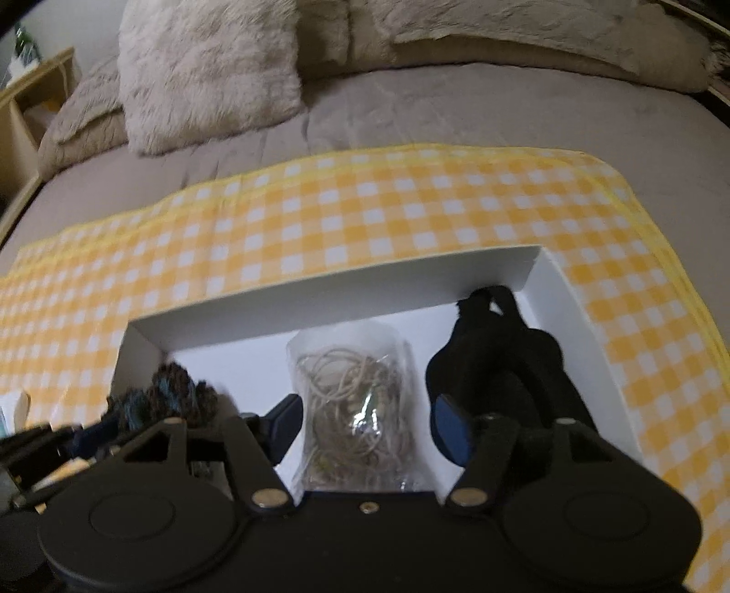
(1) Which has the lower depth value, the surface at (630,333) or the surface at (471,392)?
Solution: The surface at (471,392).
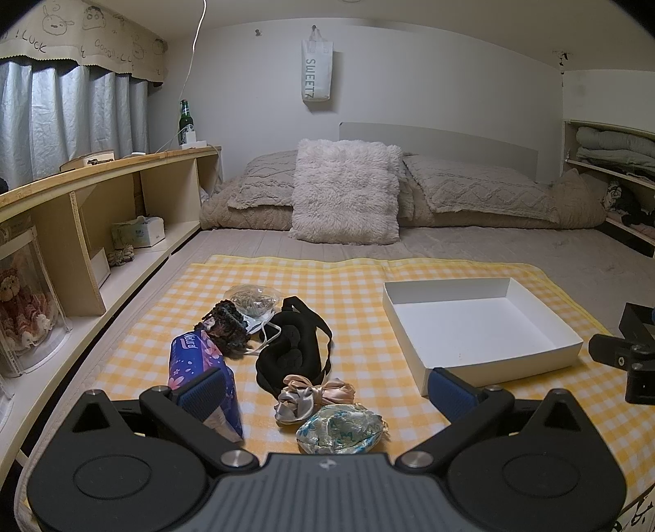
(2) Which has the lower depth value, the surface at (172,117) or the surface at (294,345)?
Solution: The surface at (294,345).
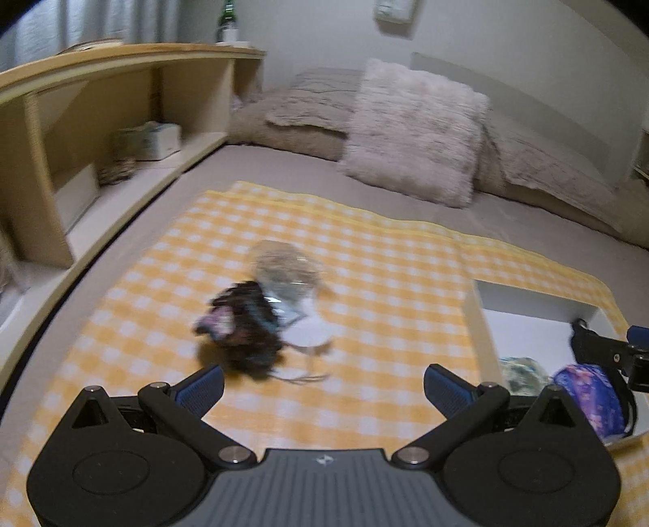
(3) Which has the lower depth value, the surface at (382,71) or the surface at (289,281)?
Solution: The surface at (289,281).
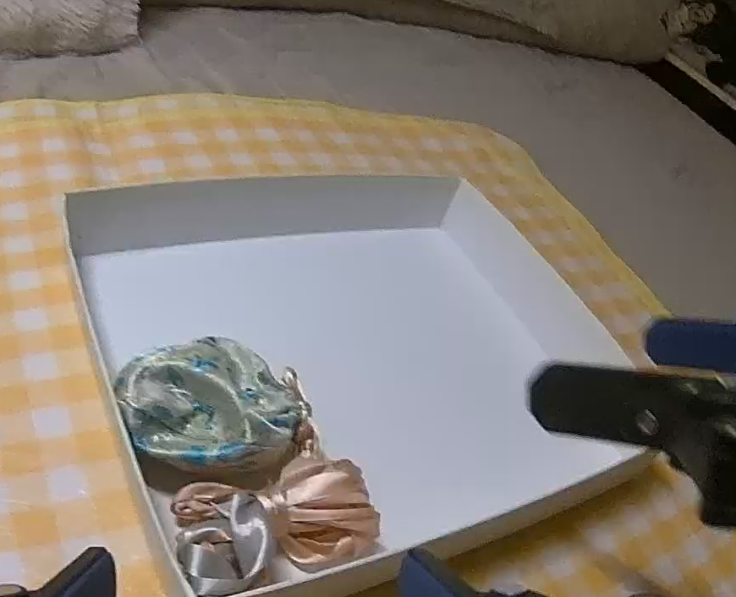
(4) Which has the lower depth value, the surface at (683,10) or the surface at (621,416)?
Solution: The surface at (621,416).
